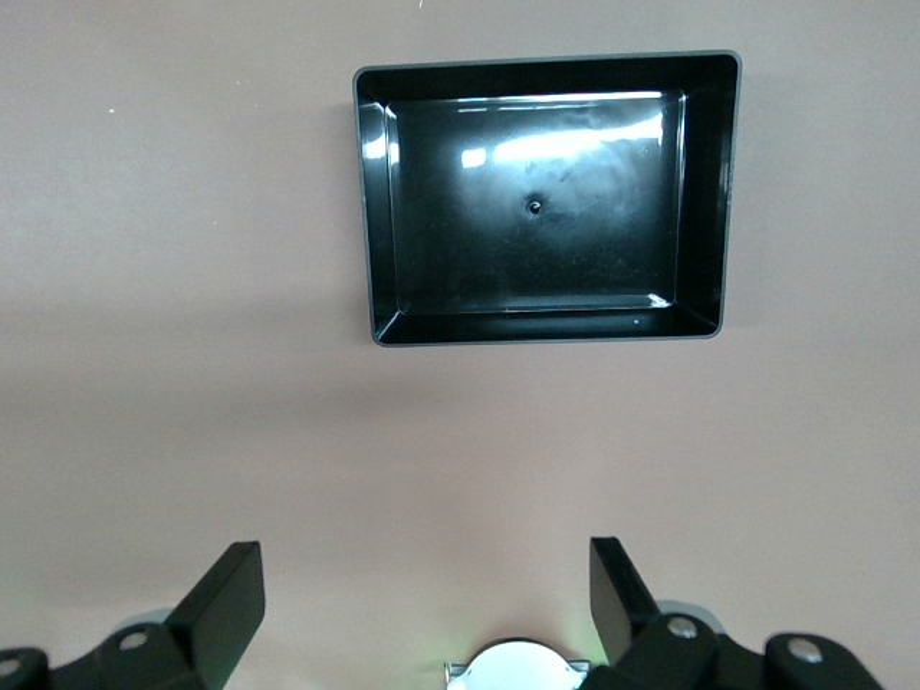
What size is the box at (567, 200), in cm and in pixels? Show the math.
Real size ~ 33.2 cm
Endpoints: (364, 209), (731, 193)
Apparent size = sqrt((731 - 364)**2 + (209 - 193)**2) = 367 px
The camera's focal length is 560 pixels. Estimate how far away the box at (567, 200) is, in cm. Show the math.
Distance from the camera = focal length * real size / apparent size = 560 * 33.2 / 367 = 50.7 cm
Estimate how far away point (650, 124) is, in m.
0.553
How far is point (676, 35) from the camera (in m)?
0.532
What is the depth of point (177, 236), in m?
0.602
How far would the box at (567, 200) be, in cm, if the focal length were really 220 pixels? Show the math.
Distance from the camera = focal length * real size / apparent size = 220 * 33.2 / 367 = 19.9 cm
